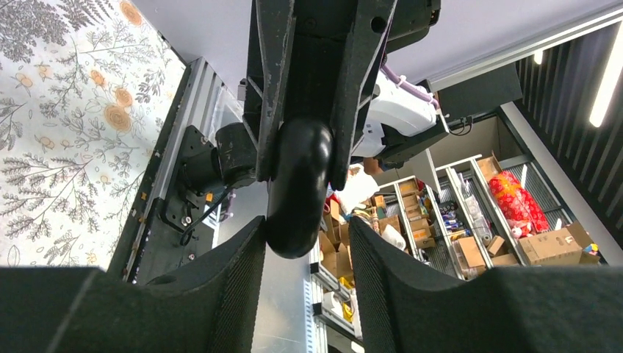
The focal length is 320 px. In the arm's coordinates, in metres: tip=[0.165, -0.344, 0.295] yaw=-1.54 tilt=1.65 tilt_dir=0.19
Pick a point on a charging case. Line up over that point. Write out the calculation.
Charging case: at (297, 169)
Where the gripper would land: left of the image
Error right in the image ~ -0.035 m (as if seen from straight overhead; perspective puts the point's pixel right of the landing spot)
Error up in the image ~ -0.010 m
Image right, in the arm's axes = (cos(yaw), sin(yaw)) = (cos(-1.54), sin(-1.54)) = (0.031, -1.000)
Image up, in the arm's axes = (-sin(yaw), cos(yaw)) = (1.000, 0.031)
Move = error right * image right + error up * image up = -0.035 * (0.031, -1.000) + (-0.010) * (1.000, 0.031) = (-0.011, 0.035) m
Target = tip + move = (0.165, -0.344) + (-0.011, 0.035) = (0.154, -0.309) m
Distance to move = sqrt((-0.011)**2 + 0.035**2) = 0.037 m
Lined up before the move (within 0.02 m)? 0.037 >= 0.02, so no
